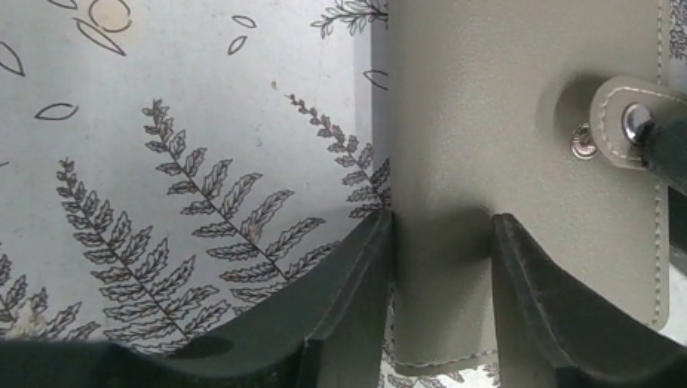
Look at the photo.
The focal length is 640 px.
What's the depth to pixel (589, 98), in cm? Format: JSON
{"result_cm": 14.7}

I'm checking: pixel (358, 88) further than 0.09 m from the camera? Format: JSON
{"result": true}

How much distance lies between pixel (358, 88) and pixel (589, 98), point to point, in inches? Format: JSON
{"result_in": 2.2}

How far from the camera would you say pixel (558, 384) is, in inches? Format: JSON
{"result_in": 2.4}

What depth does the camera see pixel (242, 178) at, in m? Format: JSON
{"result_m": 0.141}

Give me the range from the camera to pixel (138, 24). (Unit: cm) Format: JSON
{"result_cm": 13.3}

